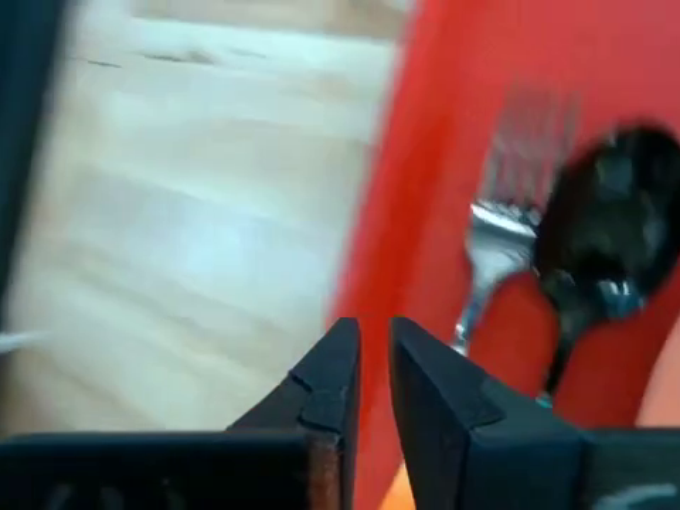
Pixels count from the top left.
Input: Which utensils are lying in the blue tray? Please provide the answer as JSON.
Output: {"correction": "The tray is red, not blue.", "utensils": ["fork", "spoon"]}
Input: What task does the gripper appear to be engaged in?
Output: It appears to be handling cutlery at a tray, either picking it up or putting it away.
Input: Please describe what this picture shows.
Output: A dark two-fingered gripper is positioned above a red tray holding a metal fork and a spoon, beside a pale wooden surface.
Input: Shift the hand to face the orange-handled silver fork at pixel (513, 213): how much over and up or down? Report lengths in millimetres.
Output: Right by 55 millimetres / up by 11 millimetres
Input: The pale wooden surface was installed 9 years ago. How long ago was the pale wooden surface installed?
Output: 9 years ago.
